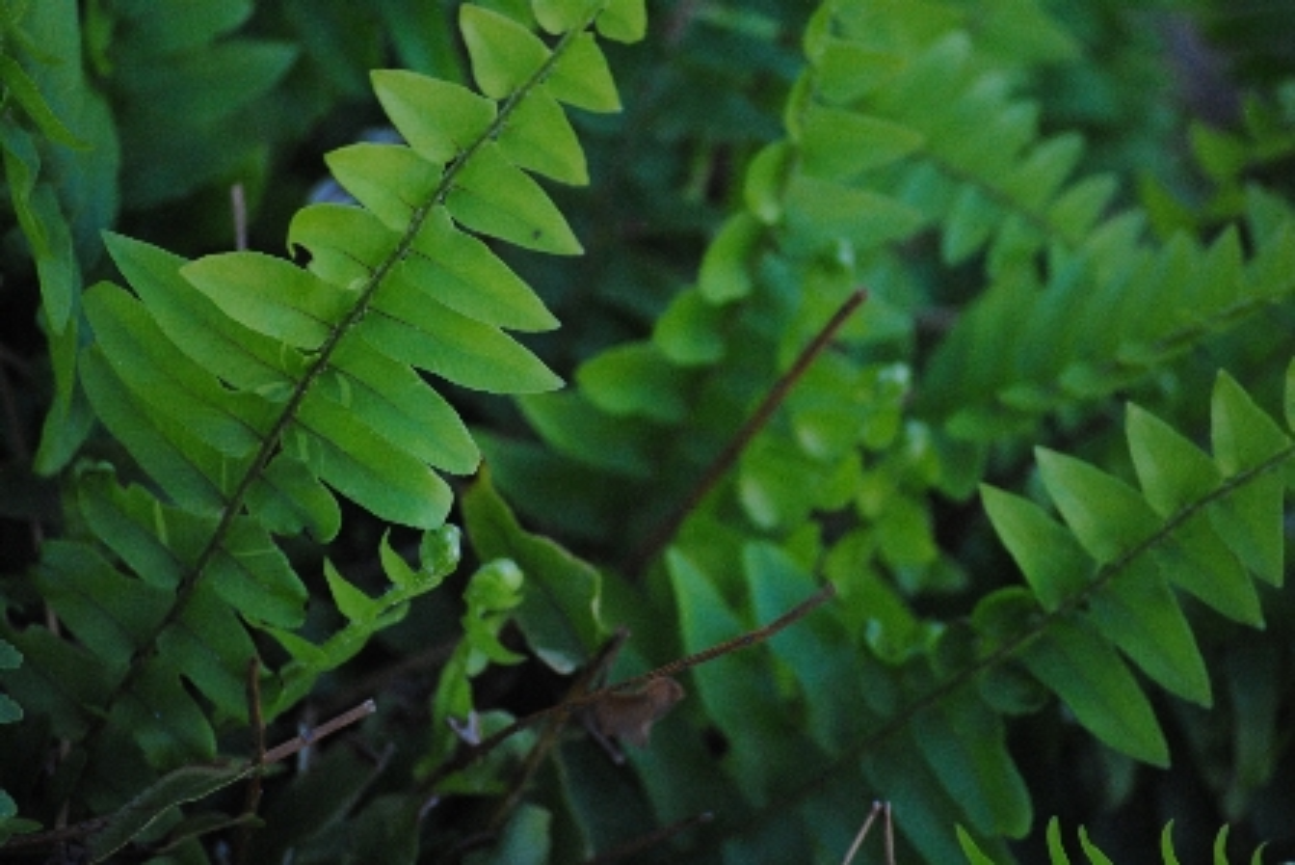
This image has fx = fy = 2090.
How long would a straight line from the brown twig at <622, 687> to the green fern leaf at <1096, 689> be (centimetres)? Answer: Roughly 6.8 centimeters in a straight line.
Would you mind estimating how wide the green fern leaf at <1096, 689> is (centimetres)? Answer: 0.9 centimeters wide.
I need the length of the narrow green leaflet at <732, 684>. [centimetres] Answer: Approximately 3.8 centimeters.
